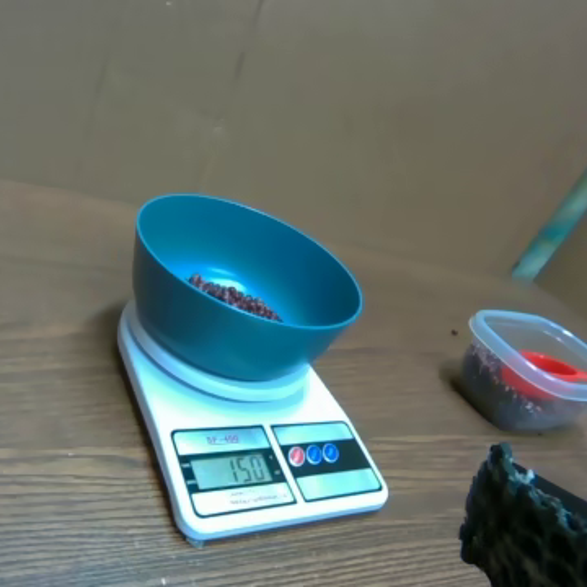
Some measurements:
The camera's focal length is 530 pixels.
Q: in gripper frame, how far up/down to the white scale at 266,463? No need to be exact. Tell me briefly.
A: It's 0.17 metres down.
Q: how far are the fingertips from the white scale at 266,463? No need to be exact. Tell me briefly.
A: Estimated at 0.24 metres.
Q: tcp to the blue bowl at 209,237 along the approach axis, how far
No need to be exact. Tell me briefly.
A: Around 0.35 metres to go.
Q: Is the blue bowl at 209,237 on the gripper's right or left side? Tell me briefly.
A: It's left for the blue bowl at 209,237.
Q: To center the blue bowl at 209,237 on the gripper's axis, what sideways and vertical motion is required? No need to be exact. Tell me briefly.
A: Shift 0.02 metres left and 0.08 metres down.
